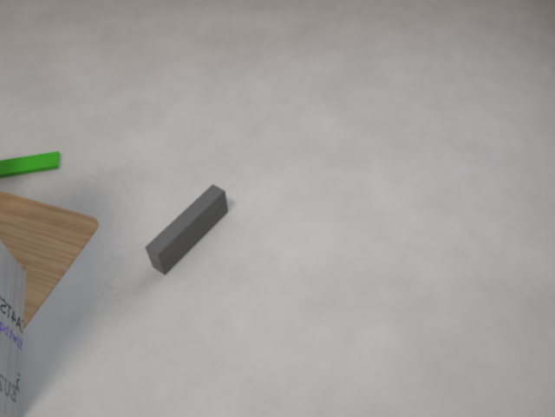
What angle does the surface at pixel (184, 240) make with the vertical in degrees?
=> Approximately 0 degrees
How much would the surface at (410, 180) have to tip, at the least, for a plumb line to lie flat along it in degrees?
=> Approximately 90 degrees
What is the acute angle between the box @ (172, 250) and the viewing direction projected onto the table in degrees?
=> Approximately 36 degrees
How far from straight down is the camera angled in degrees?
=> Approximately 40 degrees
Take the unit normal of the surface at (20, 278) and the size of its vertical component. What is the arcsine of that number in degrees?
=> Approximately 0 degrees
